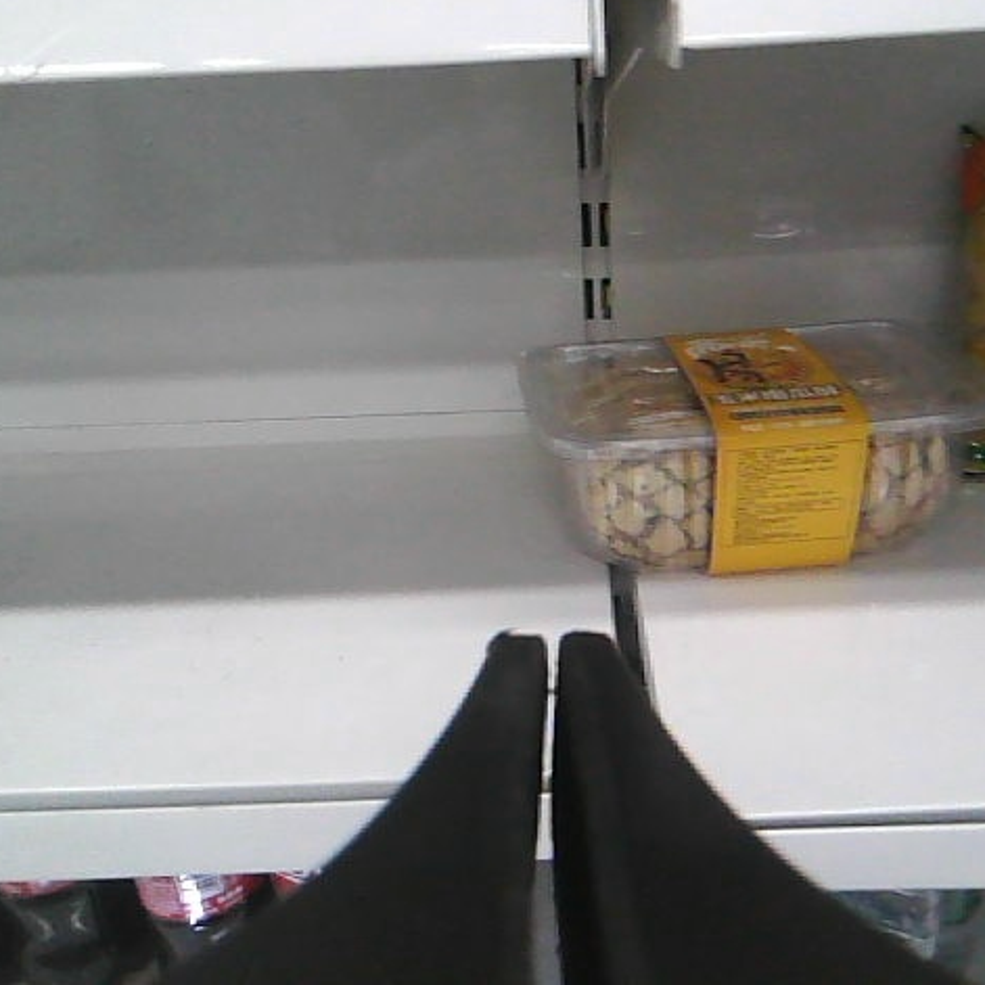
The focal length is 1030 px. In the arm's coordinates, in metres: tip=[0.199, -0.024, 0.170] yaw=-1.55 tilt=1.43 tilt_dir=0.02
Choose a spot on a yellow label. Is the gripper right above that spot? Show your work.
Yellow label: pixel (789, 421)
Going straight down, the gripper lands: below the image
Error right in the image ≈ 0.110 m
Error up in the image ≈ 0.347 m
Image right, in the arm's axes = (cos(yaw), sin(yaw)) = (cos(-1.55), sin(-1.55)) = (0.021, -1.000)
Image up, in the arm's axes = (-sin(yaw), cos(yaw)) = (1.000, 0.021)
Move = error right × image right + error up × image up = 0.110 × (0.021, -1.000) + 0.347 × (1.000, 0.021) = (0.349, -0.103) m
Goal = tip + move = (0.199, -0.024) + (0.349, -0.103) = (0.548, -0.127) m
Length of the move = √(0.349² + (-0.103)²) = 0.364 m
Lined up (within 0.02 m)? 0.364 ≥ 0.02, so no
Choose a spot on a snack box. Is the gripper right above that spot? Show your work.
Snack box: pixel (645, 513)
Going straight down, the gripper lands: below the image
Error right in the image ≈ 0.042 m
Error up in the image ≈ 0.348 m
Image right, in the arm's axes = (cos(yaw), sin(yaw)) = (cos(-1.55), sin(-1.55)) = (0.021, -1.000)
Image up, in the arm's axes = (-sin(yaw), cos(yaw)) = (1.000, 0.021)
Move = error right × image right + error up × image up = 0.042 × (0.021, -1.000) + 0.348 × (1.000, 0.021) = (0.349, -0.035) m
Goal = tip + move = (0.199, -0.024) + (0.349, -0.035) = (0.548, -0.059) m
Length of the move = √(0.349² + (-0.035)²) = 0.351 m
Lined up (within 0.02 m)? 0.351 ≥ 0.02, so no
